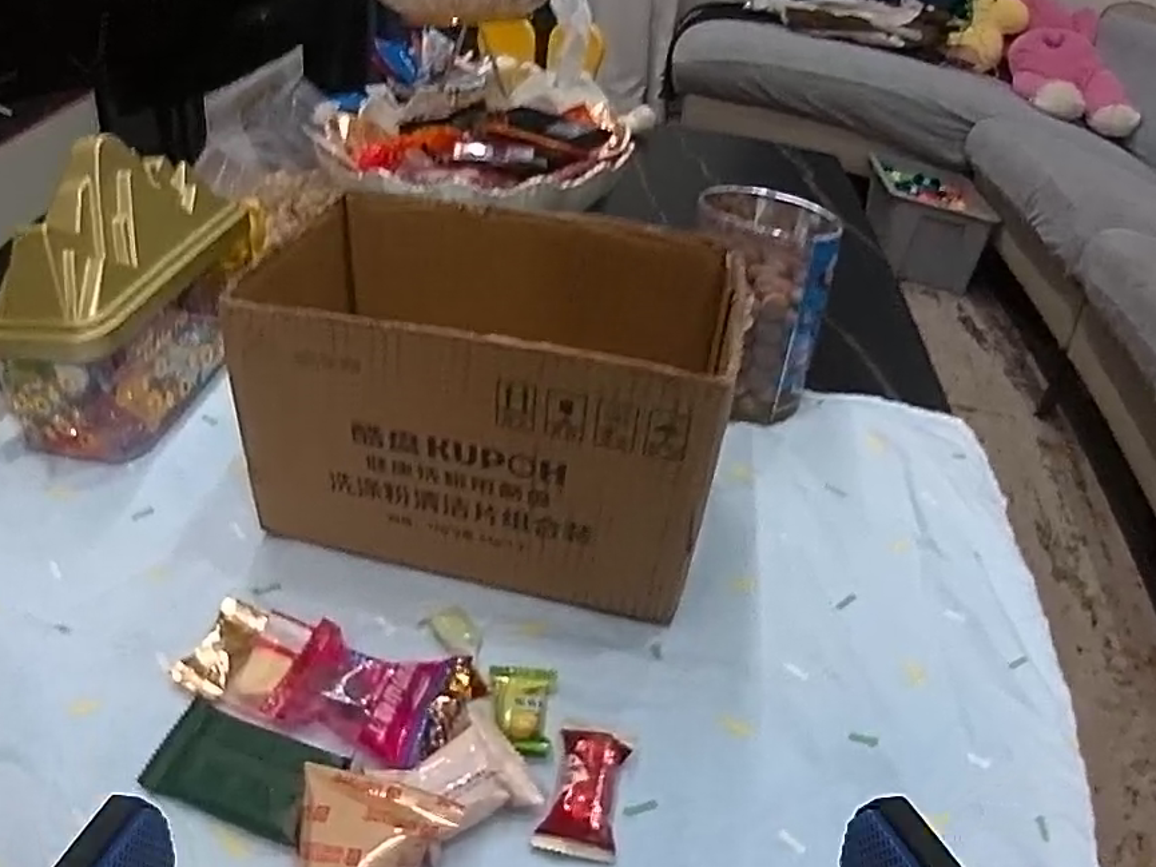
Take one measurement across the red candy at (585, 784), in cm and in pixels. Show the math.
Physical size ≈ 5.5 cm
Opposite edges: (571, 855), (596, 730)
Size in the image = √((596 − 571)² + (855 − 730)²) = 127 px
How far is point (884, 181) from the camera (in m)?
1.57
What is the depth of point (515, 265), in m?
0.45
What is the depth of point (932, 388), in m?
0.60
